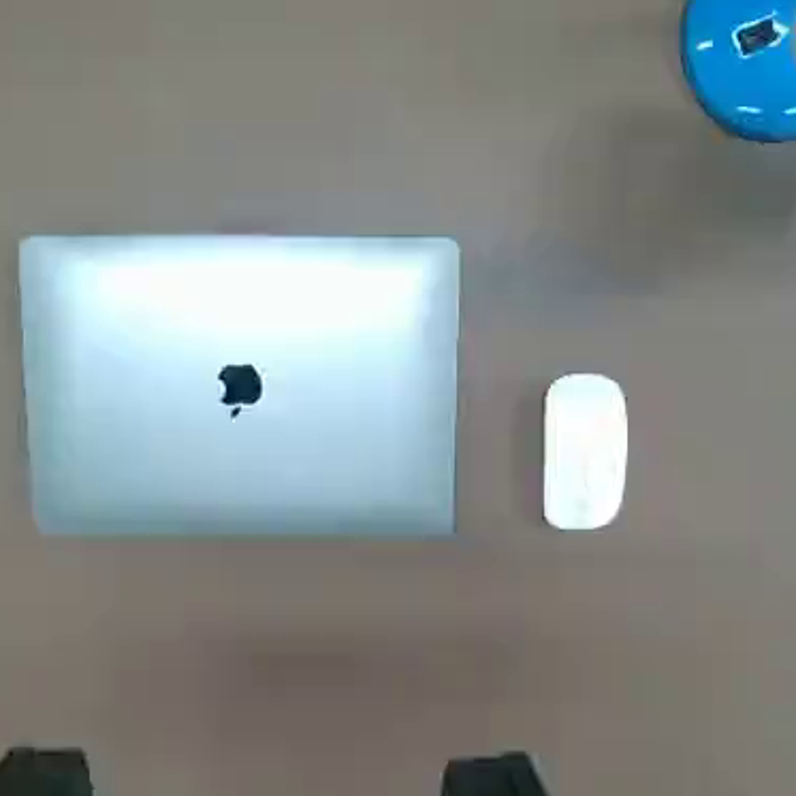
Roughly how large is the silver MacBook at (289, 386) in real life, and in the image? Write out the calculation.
Physical size ≈ 30.2 cm
Endpoints: (26, 386), (455, 386)
Size in pixels = 455 - 26 = 429 px
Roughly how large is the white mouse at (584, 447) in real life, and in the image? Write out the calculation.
Physical size ≈ 11.2 cm
Endpoints: (584, 374), (584, 530)
Size in pixels = 530 - 374 = 156 px
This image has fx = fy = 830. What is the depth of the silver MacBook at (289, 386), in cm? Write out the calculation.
Distance = focal length × physical size / size in pixels = 830 × 30.2 / 429 = 58.4 cm
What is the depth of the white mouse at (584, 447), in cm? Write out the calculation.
Distance = focal length × physical size / size in pixels = 830 × 11.2 / 156 = 59.6 cm
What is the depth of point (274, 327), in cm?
57.5
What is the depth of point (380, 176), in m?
0.567
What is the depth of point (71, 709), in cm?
62.5
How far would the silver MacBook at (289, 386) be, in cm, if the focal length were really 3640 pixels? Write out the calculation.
Distance = focal length × physical size / size in pixels = 3640 × 30.2 / 429 = 256.2 cm
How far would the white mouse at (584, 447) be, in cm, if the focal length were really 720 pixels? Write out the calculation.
Distance = focal length × physical size / size in pixels = 720 × 11.2 / 156 = 51.7 cm
